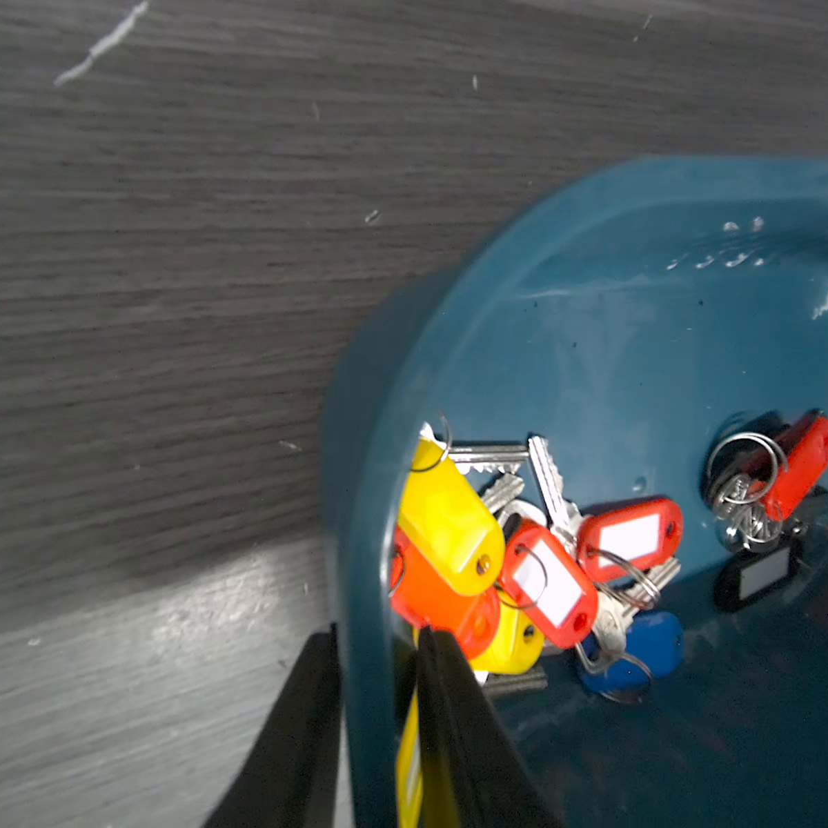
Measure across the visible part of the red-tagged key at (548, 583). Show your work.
True span ≈ 2.0 cm
Endpoints: (521, 608), (574, 560)
Span in pixels = sqrt((574 - 521)^2 + (608 - 560)^2) = 72 px
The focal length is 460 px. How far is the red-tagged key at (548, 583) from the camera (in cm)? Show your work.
Depth = focal length * true span / span in pixels = 460 * 2.0 / 72 = 12.8 cm
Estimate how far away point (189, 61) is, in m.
0.09
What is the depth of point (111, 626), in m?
0.11
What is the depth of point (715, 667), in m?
0.16
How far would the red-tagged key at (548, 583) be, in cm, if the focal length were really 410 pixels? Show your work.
Depth = focal length * true span / span in pixels = 410 * 2.0 / 72 = 11.4 cm
